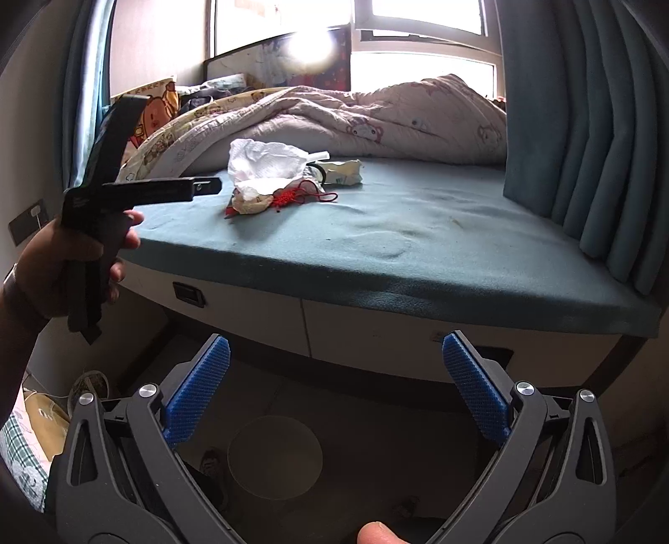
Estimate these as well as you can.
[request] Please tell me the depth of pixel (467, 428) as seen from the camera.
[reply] 28.2 inches
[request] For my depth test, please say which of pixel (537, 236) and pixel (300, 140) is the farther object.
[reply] pixel (300, 140)
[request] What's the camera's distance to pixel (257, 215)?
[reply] 13.7 inches
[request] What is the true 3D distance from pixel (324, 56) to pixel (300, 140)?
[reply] 20.4 inches
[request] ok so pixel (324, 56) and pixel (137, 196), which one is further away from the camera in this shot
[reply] pixel (324, 56)
